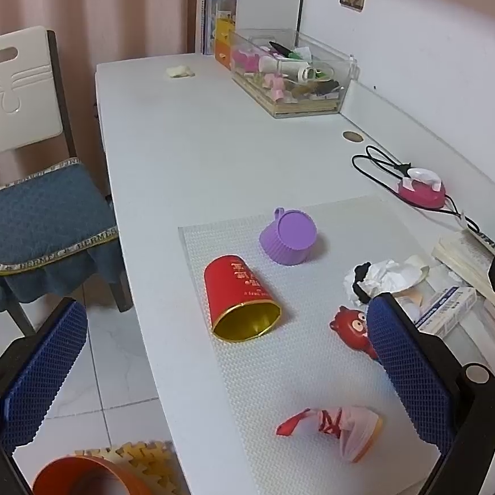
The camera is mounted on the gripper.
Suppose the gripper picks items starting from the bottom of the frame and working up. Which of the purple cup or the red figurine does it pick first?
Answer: the red figurine
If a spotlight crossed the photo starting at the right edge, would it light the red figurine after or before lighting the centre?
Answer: before
